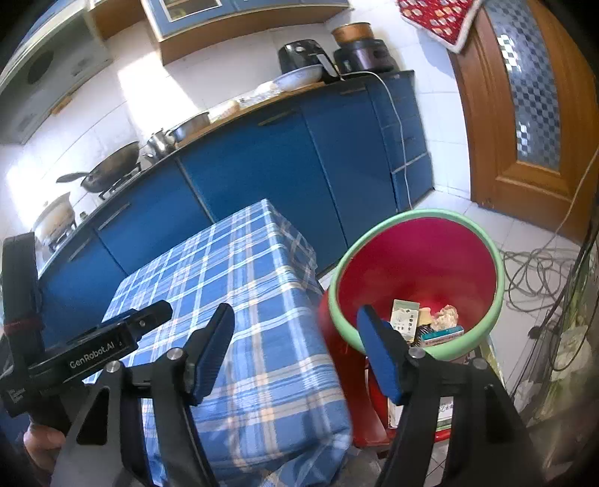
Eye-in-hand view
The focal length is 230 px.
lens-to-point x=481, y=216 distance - 94.4 cm
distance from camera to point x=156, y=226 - 66.5 cm
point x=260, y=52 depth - 97.0 cm
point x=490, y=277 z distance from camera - 22.3 cm
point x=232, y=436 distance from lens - 15.6 cm
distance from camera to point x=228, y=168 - 71.7 cm
